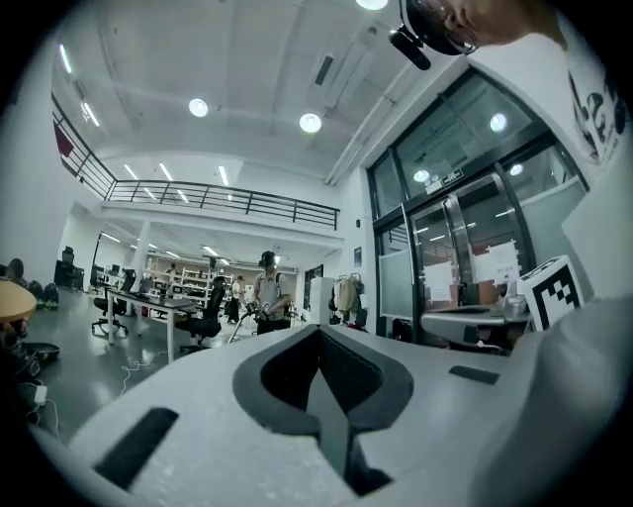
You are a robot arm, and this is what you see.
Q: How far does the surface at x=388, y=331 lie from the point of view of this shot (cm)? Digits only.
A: 274.1
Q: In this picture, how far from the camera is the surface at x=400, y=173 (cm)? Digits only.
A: 281.2
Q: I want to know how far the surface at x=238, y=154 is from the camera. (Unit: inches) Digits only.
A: 154.5
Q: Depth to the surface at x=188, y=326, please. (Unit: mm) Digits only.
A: 1576
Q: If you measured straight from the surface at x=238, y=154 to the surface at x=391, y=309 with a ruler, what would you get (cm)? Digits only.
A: 593.9
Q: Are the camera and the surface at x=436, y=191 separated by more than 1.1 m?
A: yes
